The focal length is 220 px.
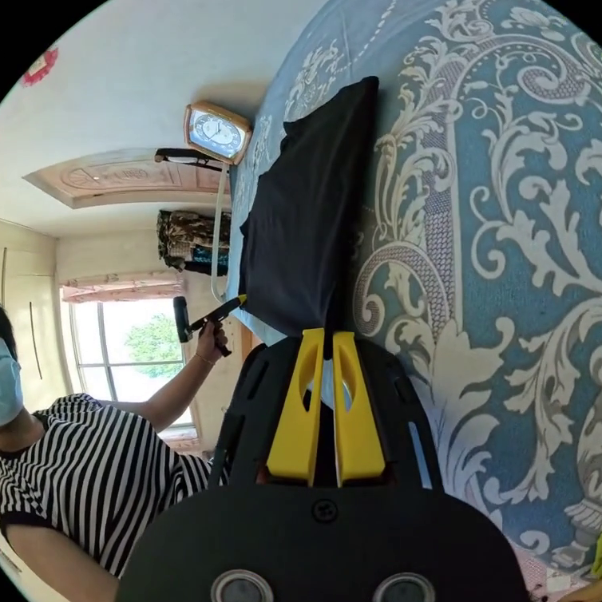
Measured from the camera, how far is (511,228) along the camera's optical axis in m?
0.091

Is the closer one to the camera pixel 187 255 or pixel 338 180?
pixel 338 180

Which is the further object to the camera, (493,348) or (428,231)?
(428,231)

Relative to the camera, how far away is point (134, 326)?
3.740 meters

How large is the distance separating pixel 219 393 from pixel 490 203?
15.728ft

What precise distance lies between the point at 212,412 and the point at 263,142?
4702 millimetres

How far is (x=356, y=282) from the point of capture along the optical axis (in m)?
0.233

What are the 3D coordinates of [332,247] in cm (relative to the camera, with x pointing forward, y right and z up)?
(24.4, 3.4, 6.0)

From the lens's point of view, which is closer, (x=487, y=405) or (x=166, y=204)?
(x=487, y=405)

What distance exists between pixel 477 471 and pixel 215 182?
294.0cm

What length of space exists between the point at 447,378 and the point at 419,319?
4.8 cm

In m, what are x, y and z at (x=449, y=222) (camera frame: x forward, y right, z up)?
(0.132, 0.102, 0.060)

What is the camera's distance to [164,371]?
4.048m

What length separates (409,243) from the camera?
0.169 metres

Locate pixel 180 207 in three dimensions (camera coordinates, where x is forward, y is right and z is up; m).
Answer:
(2.775, -1.666, 1.313)

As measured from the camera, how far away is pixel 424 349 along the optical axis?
0.144 metres

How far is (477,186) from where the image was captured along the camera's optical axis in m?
0.110

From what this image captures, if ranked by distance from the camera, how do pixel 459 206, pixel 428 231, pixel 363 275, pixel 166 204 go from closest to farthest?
pixel 459 206
pixel 428 231
pixel 363 275
pixel 166 204

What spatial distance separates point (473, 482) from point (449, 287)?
13.4 centimetres

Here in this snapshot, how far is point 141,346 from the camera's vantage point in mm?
3841

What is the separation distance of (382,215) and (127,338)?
16.578 feet

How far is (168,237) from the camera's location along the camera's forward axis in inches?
110.31

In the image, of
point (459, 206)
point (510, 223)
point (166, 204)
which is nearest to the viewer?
point (510, 223)
